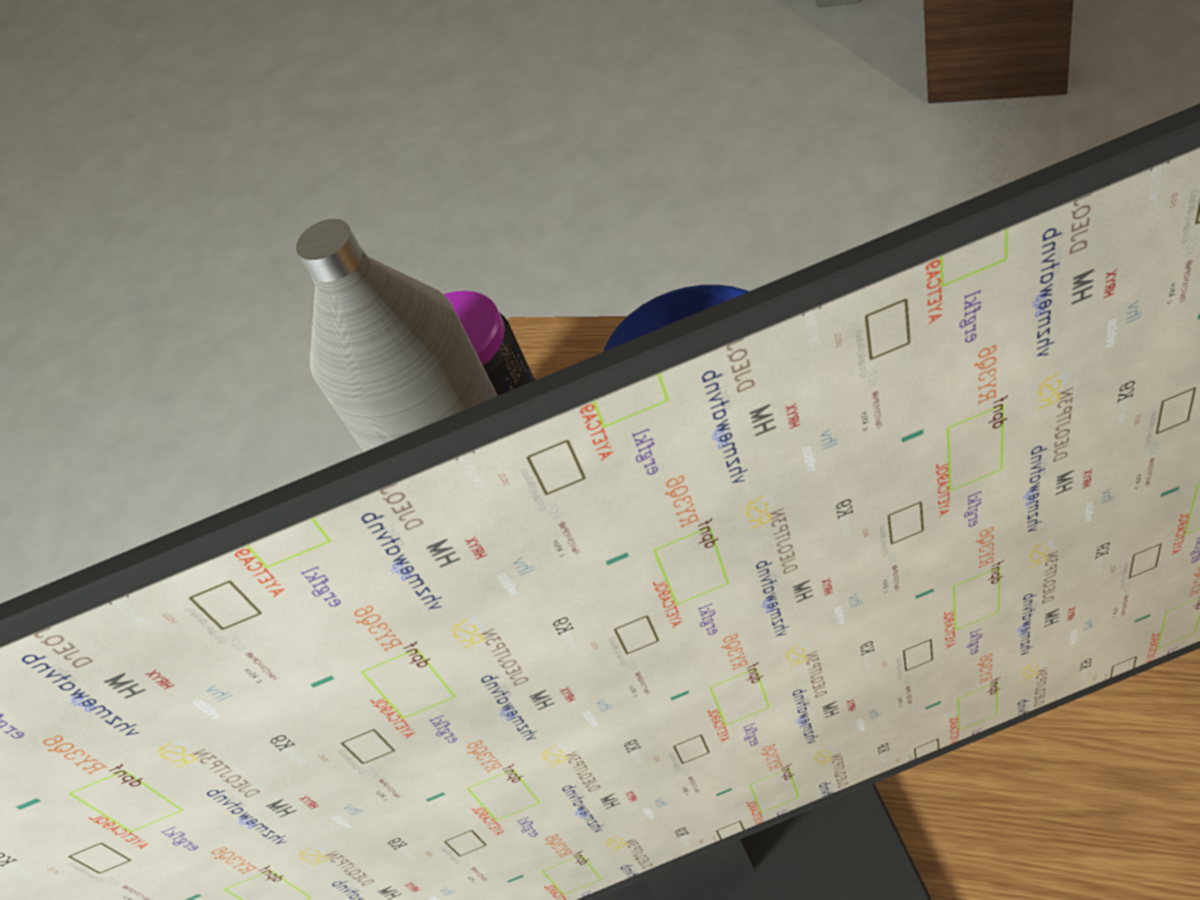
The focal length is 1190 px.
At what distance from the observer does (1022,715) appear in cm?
59.8

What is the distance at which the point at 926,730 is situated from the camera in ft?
1.88

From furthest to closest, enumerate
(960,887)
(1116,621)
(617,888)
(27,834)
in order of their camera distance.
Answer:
1. (960,887)
2. (617,888)
3. (1116,621)
4. (27,834)

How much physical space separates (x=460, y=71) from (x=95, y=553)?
1.14m

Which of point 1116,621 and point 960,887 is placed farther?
point 960,887

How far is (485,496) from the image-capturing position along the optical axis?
0.35 meters

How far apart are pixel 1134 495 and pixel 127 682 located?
371mm

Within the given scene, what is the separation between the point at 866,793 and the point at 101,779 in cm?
43.4

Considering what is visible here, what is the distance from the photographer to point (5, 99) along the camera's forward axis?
2.71 meters

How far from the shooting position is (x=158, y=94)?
255.3cm

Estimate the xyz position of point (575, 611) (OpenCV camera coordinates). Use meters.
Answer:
(-0.008, 0.055, 0.408)

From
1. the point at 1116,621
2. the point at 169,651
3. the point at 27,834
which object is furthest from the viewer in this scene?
the point at 1116,621

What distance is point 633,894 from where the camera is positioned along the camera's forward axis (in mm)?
679

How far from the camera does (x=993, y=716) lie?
586mm

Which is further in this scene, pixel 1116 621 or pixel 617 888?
pixel 617 888

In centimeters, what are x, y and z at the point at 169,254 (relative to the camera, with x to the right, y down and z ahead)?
(-79.4, -36.0, 220.2)

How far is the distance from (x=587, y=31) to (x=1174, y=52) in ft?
3.38

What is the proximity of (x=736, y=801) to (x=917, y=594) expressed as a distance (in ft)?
0.52

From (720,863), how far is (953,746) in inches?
5.63

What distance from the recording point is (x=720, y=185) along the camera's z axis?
1.94 m

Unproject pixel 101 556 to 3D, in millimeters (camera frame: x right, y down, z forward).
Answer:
(-748, 160, 1792)

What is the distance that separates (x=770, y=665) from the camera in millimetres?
478

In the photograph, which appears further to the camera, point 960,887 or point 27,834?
point 960,887
